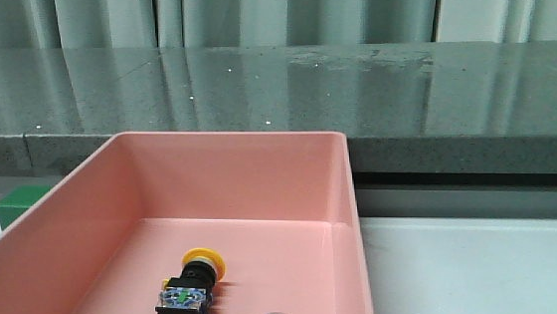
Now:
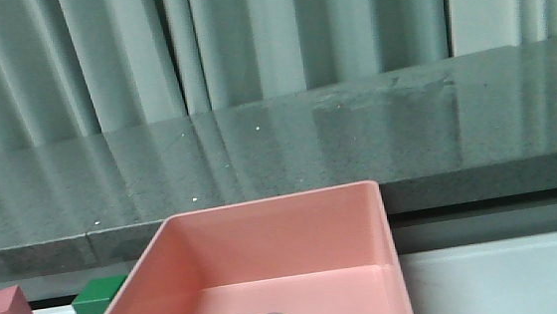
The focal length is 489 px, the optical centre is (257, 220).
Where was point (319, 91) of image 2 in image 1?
[299, 48]
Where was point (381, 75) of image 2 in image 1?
[363, 45]
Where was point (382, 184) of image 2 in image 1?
[350, 139]
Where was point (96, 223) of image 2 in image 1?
[37, 127]
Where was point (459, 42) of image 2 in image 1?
[443, 31]
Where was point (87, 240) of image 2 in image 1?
[23, 143]
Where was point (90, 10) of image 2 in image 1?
out of view
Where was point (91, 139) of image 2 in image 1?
[48, 51]
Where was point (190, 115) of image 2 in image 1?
[160, 47]
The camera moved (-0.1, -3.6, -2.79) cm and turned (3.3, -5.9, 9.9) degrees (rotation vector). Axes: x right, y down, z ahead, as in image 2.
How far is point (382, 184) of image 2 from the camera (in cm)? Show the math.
Match in image 1: (350, 139)
Lens distortion: small
Corrected for the turn = (350, 139) rotated by (-3.3, 5.9, -9.9) degrees = (389, 147)
Shift in y = 147 - 184 = -37 px
Pixels from centre = 147 - 220 = -73 px
Depth = (focal length × move down - pixels from centre × move ahead) / shift = (489 × (-3.6) - (-73) × (-2.79)) / (-37) = (-1760.4 - 203.67) / (-37) = -1964.07 / (-37) = 53.1 cm
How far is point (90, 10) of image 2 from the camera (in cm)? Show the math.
Match in image 1: out of view, so can't triangulate
Estimated depth ≈ 109.6 cm
